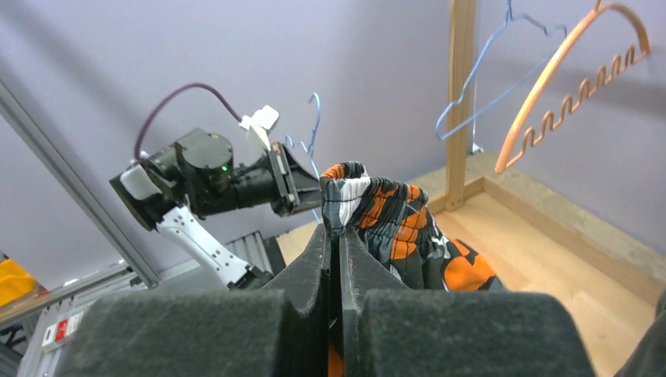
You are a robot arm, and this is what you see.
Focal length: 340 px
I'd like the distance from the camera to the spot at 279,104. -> 80.3 centimetres
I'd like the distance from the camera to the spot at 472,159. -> 105.6 centimetres
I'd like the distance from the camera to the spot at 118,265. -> 99.2 centimetres
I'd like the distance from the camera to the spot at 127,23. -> 61.9 centimetres
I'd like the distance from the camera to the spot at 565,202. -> 83.8 centimetres
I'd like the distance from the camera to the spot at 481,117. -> 104.4 centimetres
